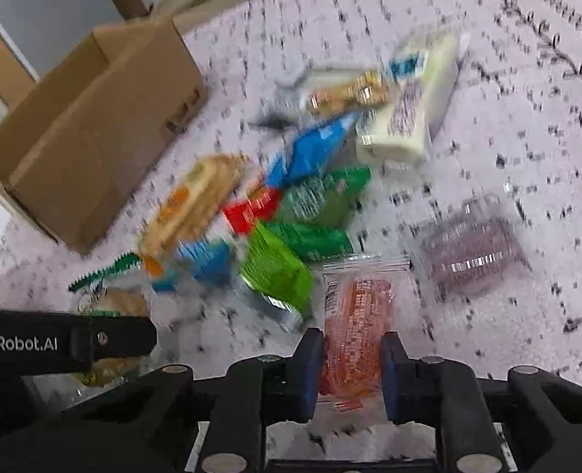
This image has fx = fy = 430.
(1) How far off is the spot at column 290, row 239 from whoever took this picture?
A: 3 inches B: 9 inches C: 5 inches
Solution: B: 9 inches
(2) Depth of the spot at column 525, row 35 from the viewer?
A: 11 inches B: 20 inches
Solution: A: 11 inches
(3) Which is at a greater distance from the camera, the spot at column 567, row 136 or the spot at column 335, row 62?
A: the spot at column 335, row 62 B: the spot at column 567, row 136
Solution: A: the spot at column 335, row 62
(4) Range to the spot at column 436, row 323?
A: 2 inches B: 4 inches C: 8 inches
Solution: C: 8 inches
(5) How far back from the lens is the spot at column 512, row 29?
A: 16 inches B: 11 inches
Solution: B: 11 inches
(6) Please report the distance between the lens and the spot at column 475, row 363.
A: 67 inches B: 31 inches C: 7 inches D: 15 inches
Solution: C: 7 inches
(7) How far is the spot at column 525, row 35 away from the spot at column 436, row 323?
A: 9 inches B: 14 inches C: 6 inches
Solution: A: 9 inches
